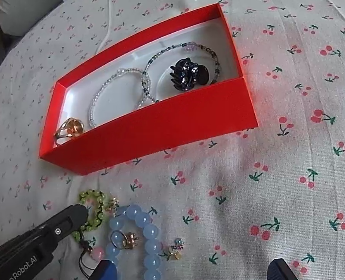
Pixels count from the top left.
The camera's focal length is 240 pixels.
Q: From this vantage point, how far off is the red box @ (161,124)? In centimetres, please. Digits only.
A: 16.5
Q: I want to know how far the spot at (17,192) is from the camera. In centimetres, please. Digits only.
A: 26.8
Q: Determine the additional camera distance of the spot at (156,156) over the spot at (274,255). In centimetres, please. Digits only.
A: 7.7
Q: Tell me: the spot at (303,159) or the black clip @ (187,76), which is nearer the camera?
A: spot at (303,159)
Q: Please verify whether the lens is less than 10 centimetres from the spot at (160,142).
A: No
Q: Estimate the camera's range to the spot at (214,70). In centimetres, please. Digits only.
A: 16.7
